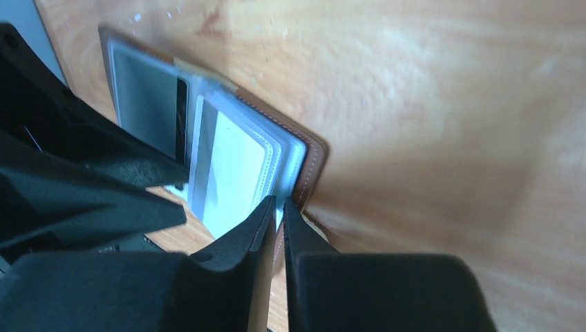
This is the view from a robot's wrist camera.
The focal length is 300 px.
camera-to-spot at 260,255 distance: 9.4 cm
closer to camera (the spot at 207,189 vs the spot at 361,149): The spot at 361,149
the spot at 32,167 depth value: 12.3 cm
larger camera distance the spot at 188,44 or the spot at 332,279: The spot at 188,44
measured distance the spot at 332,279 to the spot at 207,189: 16.1 cm
